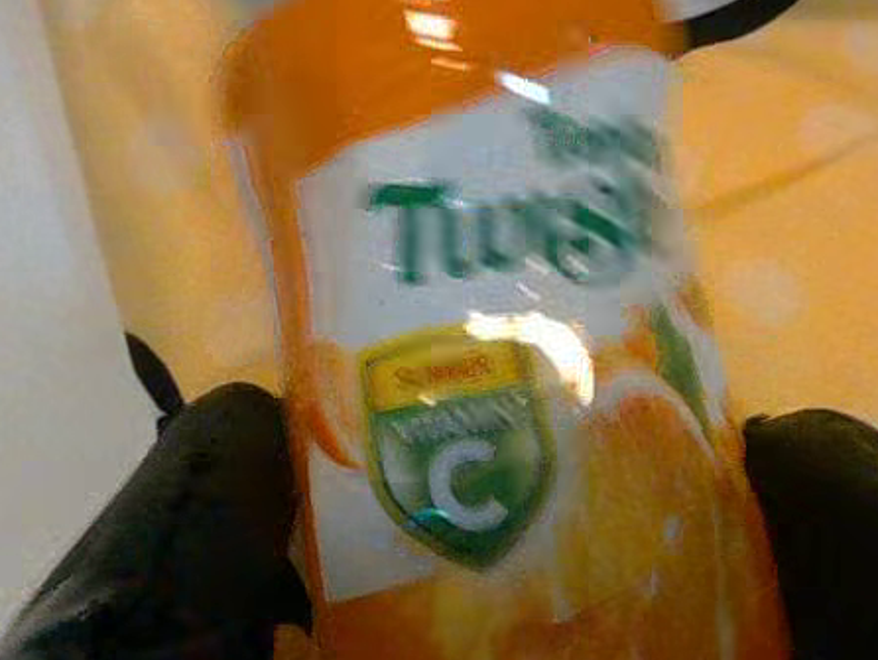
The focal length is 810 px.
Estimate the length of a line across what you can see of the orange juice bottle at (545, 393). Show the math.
Real size ≈ 4.4 cm
Opposite edges: (294, 428), (717, 370)
Size in pixels = sqrt((717 - 294)^2 + (428 - 370)^2) = 427 px
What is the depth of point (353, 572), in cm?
7.5
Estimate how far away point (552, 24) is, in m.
0.08
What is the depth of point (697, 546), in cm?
7.6
